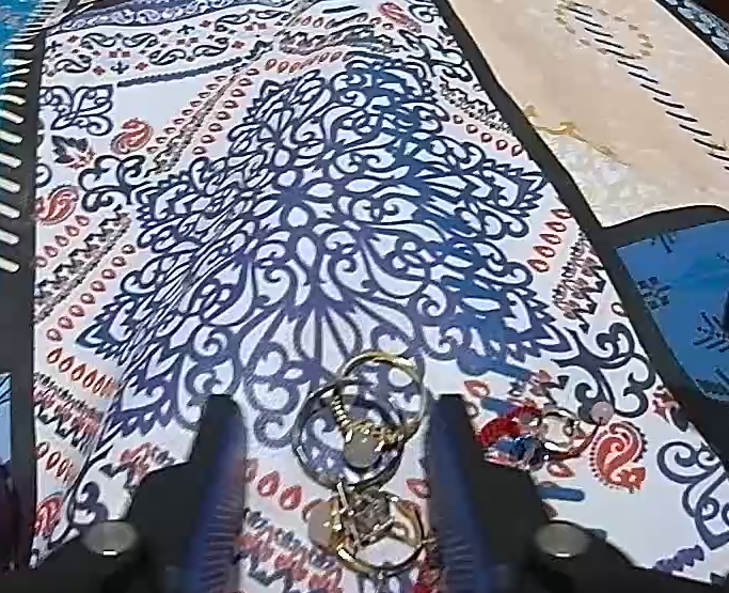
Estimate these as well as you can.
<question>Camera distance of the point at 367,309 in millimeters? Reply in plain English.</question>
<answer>Approximately 145mm.</answer>
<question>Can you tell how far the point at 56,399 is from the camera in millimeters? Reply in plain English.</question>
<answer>Looks like 161mm.</answer>
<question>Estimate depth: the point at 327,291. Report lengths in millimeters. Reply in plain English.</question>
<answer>I'd say 145mm.</answer>
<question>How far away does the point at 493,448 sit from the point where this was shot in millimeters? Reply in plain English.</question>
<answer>130mm, roughly.</answer>
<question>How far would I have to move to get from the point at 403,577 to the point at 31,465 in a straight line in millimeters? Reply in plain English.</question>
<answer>Roughly 99mm in a straight line.</answer>
